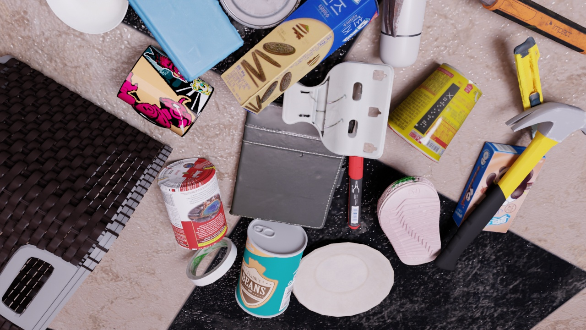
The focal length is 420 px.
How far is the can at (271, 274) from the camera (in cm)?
72.0
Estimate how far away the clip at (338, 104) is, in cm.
58.5
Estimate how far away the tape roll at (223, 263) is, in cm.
71.6
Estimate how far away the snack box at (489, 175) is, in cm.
68.3
